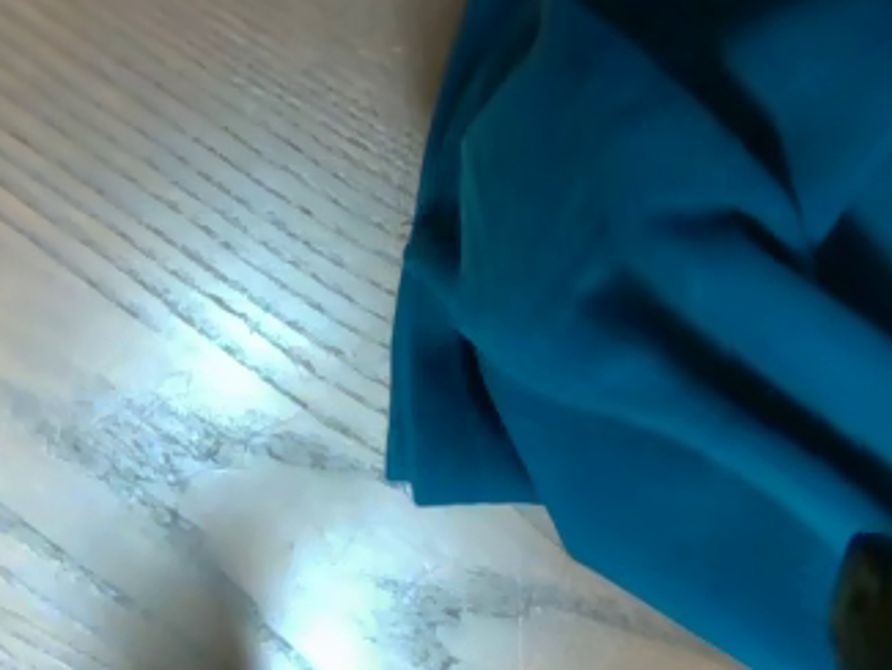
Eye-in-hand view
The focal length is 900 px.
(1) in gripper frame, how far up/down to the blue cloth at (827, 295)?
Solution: 2.4 centimeters down.
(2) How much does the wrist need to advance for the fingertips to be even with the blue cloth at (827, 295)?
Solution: About 11.2 centimeters.
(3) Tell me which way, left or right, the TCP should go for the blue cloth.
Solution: Right.
